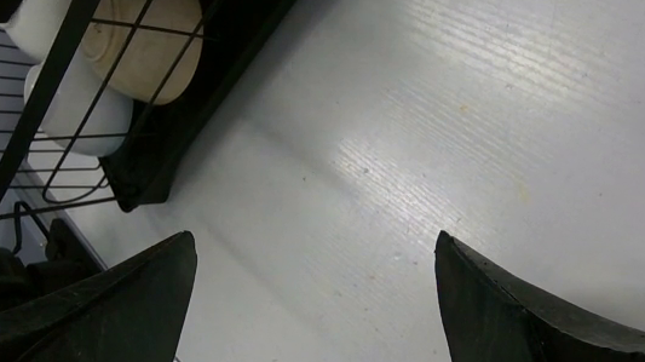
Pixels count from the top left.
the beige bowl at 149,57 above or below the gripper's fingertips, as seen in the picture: above
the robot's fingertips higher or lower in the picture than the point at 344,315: higher
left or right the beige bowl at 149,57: left
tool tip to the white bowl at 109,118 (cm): 38
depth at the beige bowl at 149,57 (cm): 38
